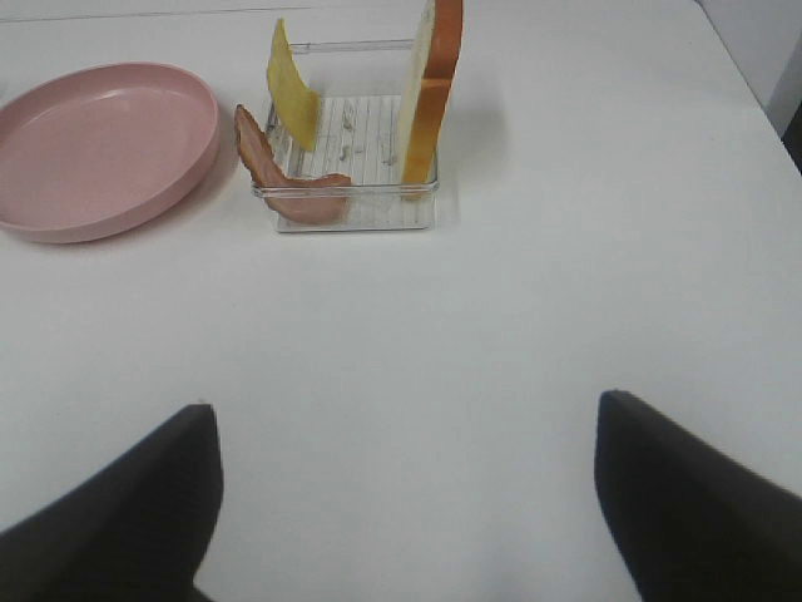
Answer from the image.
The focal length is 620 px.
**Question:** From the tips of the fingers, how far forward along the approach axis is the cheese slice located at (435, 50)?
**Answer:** 33.3 cm

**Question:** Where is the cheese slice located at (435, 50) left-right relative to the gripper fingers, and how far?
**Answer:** 2.9 cm right

